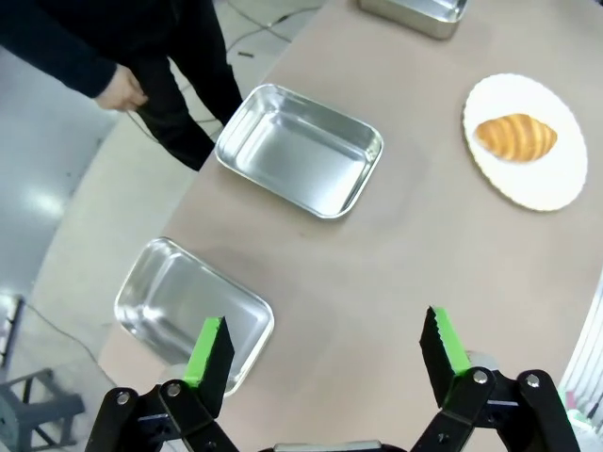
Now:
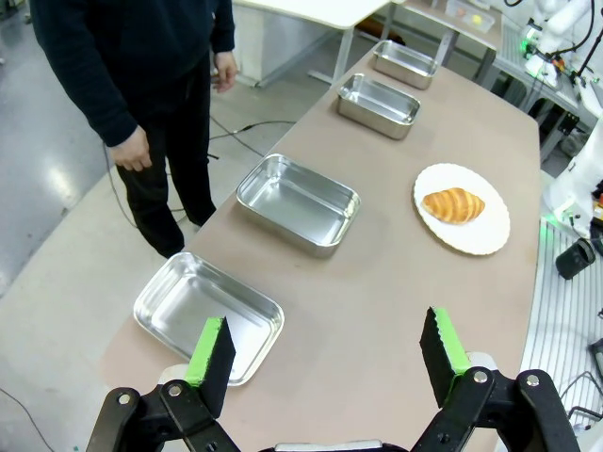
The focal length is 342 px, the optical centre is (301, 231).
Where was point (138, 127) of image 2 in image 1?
[120, 68]
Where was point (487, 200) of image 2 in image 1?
[559, 128]
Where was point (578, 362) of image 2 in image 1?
out of view
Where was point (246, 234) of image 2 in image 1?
[239, 195]
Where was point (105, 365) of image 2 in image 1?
[107, 359]
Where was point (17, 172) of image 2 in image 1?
[47, 114]
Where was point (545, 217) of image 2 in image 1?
out of view
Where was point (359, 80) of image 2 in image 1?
out of view
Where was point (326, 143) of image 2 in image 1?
[343, 52]
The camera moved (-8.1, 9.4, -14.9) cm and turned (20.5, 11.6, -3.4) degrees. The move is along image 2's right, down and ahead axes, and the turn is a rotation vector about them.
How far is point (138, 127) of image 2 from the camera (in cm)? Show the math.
Same point in image 1: (120, 68)
Lens distortion: too large to triangulate
Estimated depth ≈ 69.1 cm
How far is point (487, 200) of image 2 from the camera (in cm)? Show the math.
Same point in image 1: (559, 128)
Lens distortion: too large to triangulate
Estimated depth ≈ 65.9 cm
